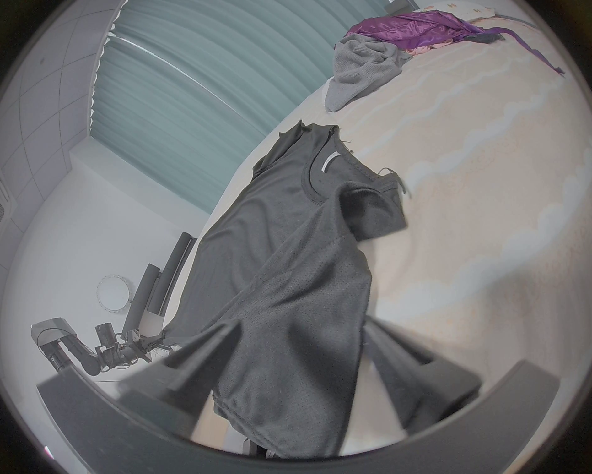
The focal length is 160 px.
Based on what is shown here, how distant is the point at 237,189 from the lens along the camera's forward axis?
639mm

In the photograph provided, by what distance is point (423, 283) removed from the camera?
0.069 meters

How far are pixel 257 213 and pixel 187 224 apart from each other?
2.439 m

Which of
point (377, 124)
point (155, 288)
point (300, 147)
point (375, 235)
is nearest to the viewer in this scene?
point (375, 235)

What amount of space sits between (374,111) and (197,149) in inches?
82.69

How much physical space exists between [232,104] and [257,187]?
152.5cm

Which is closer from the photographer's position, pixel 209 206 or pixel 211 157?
pixel 211 157

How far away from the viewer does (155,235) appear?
1822mm

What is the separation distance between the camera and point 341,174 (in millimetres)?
160

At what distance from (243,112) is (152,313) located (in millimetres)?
2477

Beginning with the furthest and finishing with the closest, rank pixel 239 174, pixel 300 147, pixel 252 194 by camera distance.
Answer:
1. pixel 239 174
2. pixel 252 194
3. pixel 300 147

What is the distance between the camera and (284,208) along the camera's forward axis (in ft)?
0.704

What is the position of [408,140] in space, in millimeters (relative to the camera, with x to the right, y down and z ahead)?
(103, -88, 117)

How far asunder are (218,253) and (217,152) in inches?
71.23

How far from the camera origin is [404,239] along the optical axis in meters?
0.088

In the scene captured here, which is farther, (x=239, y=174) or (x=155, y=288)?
(x=155, y=288)

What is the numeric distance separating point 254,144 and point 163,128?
45.70 inches

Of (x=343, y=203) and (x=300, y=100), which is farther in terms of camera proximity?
(x=300, y=100)

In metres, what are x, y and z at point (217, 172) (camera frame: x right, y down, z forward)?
(-1.011, -0.831, 1.892)

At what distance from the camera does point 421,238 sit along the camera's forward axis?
0.263ft

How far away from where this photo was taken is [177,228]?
2.056 metres

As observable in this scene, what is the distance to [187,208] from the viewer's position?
2.207 metres

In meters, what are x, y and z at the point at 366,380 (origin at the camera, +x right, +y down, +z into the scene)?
(0.039, 0.079, 0.067)
